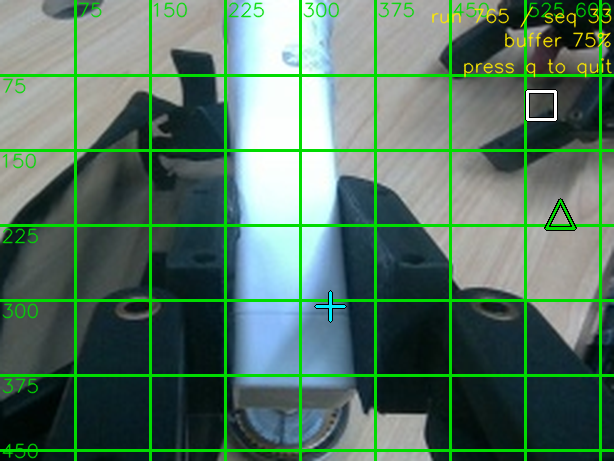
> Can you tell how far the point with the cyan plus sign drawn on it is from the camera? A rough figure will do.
4 inches.
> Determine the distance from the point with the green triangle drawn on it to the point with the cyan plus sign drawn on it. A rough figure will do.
10 inches.
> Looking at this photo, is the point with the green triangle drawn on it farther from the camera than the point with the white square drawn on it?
No.
